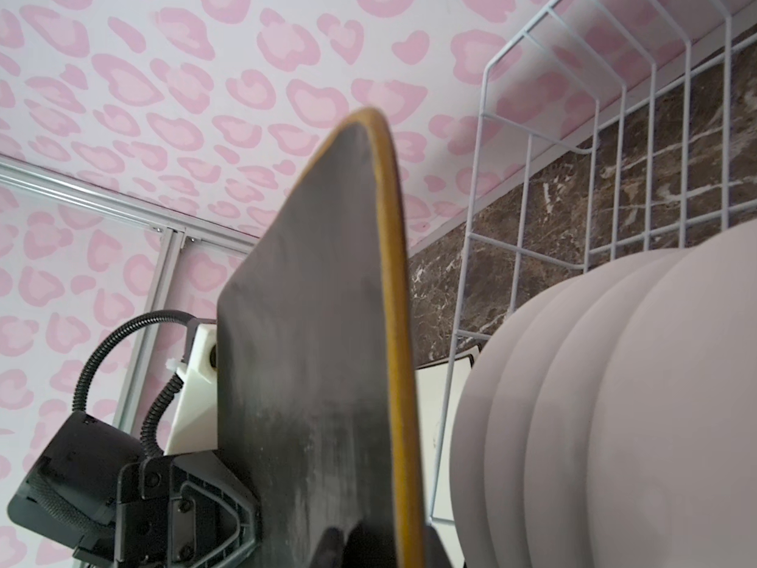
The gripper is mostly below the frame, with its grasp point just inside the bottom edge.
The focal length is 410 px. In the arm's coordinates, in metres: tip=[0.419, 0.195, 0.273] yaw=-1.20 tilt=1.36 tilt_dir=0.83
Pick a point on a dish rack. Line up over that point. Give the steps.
Dish rack: pixel (662, 220)
Going straight down, the gripper lands at: (610, 564)
Gap right in the image ≈ -0.005 m, ignoring height (the point only appears right of the landing spot because of the viewpoint)
Gap up in the image ≈ 0.226 m
Image right, in the arm's axes = (cos(yaw), sin(yaw)) = (cos(-1.20), sin(-1.20)) = (0.362, -0.932)
Image up, in the arm's axes = (-sin(yaw), cos(yaw)) = (0.932, 0.362)
Move = gap right × image right + gap up × image up = -0.005 × (0.362, -0.932) + 0.226 × (0.932, 0.362) = (0.209, 0.086) m
Goal = tip + move = (0.419, 0.195) + (0.209, 0.086) = (0.628, 0.281) m
Length of the move = √(0.209² + 0.086²) = 0.226 m
Lined up to begin with (within 0.02 m)? 0.226 ≥ 0.02, so no
